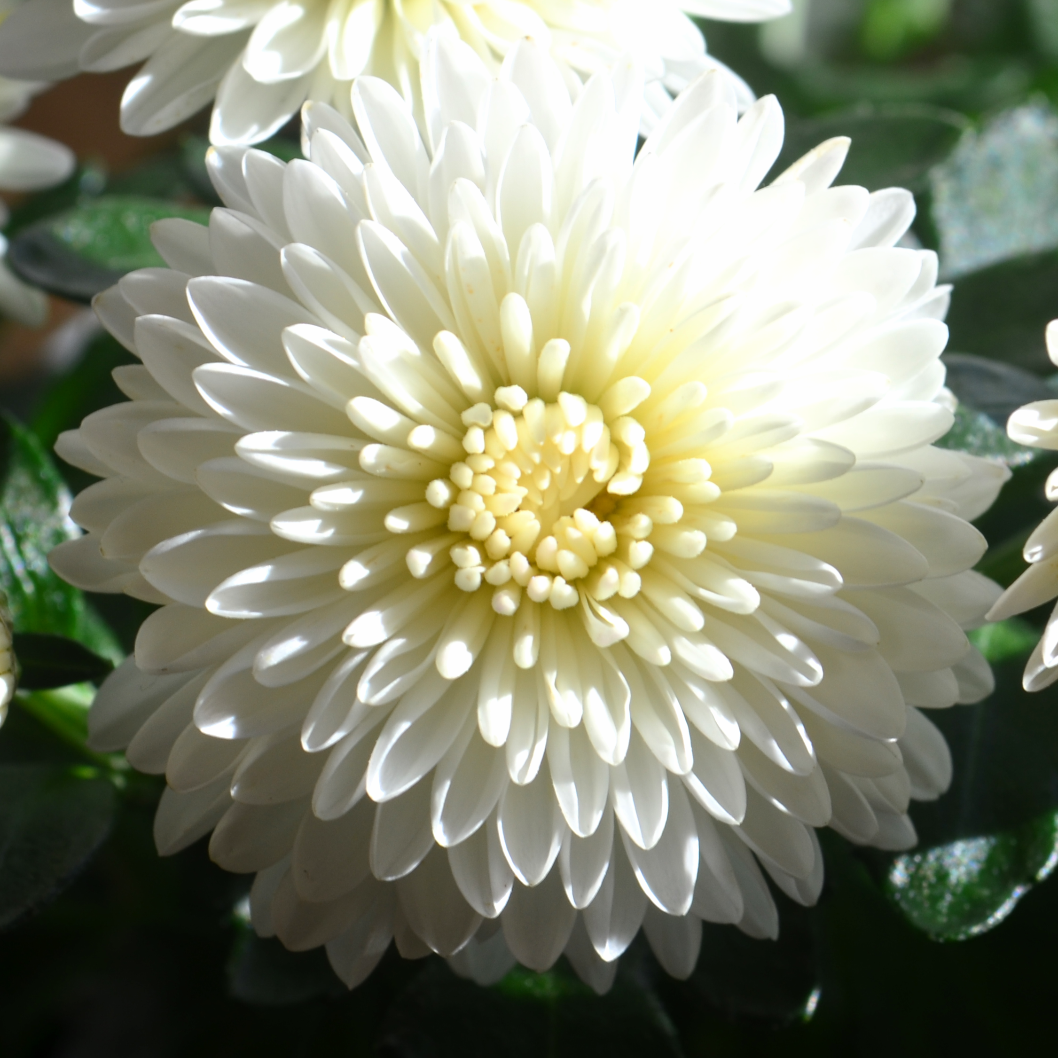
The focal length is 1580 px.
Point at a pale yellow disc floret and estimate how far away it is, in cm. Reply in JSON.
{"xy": [545, 502], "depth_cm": 10.6}
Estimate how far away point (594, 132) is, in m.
0.098
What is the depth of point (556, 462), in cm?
10.4
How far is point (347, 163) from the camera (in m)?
0.098
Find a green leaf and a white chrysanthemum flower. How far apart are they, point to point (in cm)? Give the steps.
Green leaf: pixel (93, 243), depth ≈ 12.4 cm
White chrysanthemum flower: pixel (533, 525), depth ≈ 10.4 cm
Gap across the image ≈ 4.1 cm
Depth gap = 12.4 - 10.4 = 2.0 cm
Distance = sqrt(gap across the image^2 + depth gap^2) = sqrt(4.1^2 + 2.0^2) = 4.6 cm
